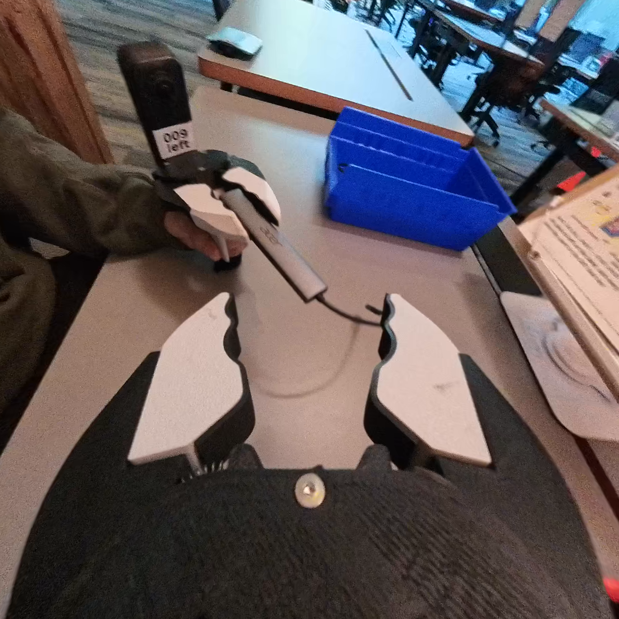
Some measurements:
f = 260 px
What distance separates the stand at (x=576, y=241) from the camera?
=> Around 31.7 cm.
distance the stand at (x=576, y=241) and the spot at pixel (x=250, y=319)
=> Around 40.8 cm.
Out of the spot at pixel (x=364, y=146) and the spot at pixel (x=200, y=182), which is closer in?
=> It looks like the spot at pixel (x=200, y=182) is nearer.
